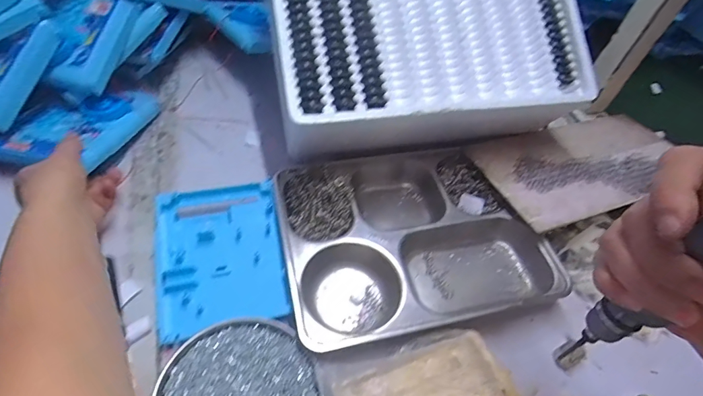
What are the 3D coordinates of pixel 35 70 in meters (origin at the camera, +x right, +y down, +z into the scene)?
(-0.349, -0.141, 0.449)

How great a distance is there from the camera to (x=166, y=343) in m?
0.37

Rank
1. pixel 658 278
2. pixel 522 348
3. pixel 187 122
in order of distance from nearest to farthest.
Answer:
pixel 658 278
pixel 522 348
pixel 187 122

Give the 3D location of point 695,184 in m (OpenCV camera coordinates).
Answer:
(0.154, -0.006, 0.181)

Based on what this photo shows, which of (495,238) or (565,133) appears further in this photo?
(565,133)

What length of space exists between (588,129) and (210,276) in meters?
0.53

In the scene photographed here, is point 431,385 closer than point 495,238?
Yes

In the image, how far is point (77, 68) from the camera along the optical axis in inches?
18.39

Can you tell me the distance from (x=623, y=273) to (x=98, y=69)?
0.55 m

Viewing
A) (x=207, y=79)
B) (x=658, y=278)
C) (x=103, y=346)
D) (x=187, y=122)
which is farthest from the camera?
(x=207, y=79)

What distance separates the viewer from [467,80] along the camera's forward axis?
458mm

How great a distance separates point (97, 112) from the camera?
0.49m

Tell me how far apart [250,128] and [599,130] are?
1.603 ft

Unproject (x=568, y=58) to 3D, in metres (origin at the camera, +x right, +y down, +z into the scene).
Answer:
(0.252, -0.162, 0.473)

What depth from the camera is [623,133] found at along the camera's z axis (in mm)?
572

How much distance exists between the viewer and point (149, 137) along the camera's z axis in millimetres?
531

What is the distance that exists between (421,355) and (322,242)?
0.15 m

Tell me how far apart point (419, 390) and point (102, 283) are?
10.68 inches

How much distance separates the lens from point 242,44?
56.8 centimetres

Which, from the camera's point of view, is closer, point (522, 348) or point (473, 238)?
point (522, 348)

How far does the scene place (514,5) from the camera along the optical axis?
483mm

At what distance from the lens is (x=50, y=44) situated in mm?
455

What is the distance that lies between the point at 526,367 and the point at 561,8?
1.327 ft
